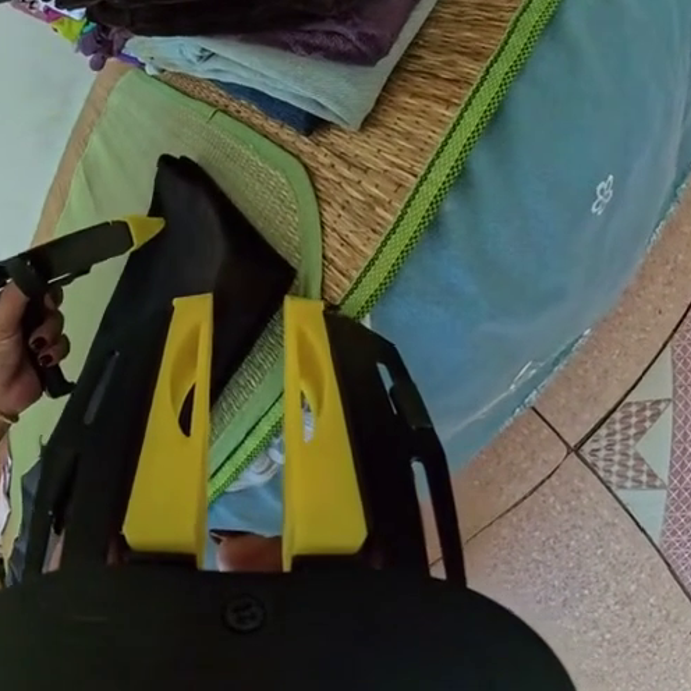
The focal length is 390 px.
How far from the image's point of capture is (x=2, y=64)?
0.557m

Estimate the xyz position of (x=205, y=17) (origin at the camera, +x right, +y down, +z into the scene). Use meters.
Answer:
(-0.075, -0.204, 0.179)

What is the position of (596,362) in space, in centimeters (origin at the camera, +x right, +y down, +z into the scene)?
(46.1, 3.9, 65.4)

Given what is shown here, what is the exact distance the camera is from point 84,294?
51.7 centimetres

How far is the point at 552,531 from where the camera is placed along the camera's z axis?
67.4cm

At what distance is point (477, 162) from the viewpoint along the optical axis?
17.2cm

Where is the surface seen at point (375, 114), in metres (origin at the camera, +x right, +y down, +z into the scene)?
(0.023, -0.131, 0.205)

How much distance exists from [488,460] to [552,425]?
144mm

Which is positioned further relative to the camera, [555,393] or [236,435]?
[555,393]

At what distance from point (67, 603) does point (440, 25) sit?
274 millimetres

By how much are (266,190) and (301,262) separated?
73 millimetres

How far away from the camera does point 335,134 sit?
22.8cm

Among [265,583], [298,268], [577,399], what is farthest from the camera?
[577,399]

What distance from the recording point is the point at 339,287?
0.210 meters

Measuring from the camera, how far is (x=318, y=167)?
233 mm

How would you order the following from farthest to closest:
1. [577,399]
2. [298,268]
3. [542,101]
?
[577,399] > [298,268] > [542,101]

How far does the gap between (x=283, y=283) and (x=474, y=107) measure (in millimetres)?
142

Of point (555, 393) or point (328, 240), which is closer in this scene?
point (328, 240)

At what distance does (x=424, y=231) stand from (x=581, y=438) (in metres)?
0.662

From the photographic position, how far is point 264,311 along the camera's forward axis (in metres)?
0.233

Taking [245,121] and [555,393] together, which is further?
[555,393]

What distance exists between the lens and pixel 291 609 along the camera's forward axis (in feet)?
0.158

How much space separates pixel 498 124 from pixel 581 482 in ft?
2.322
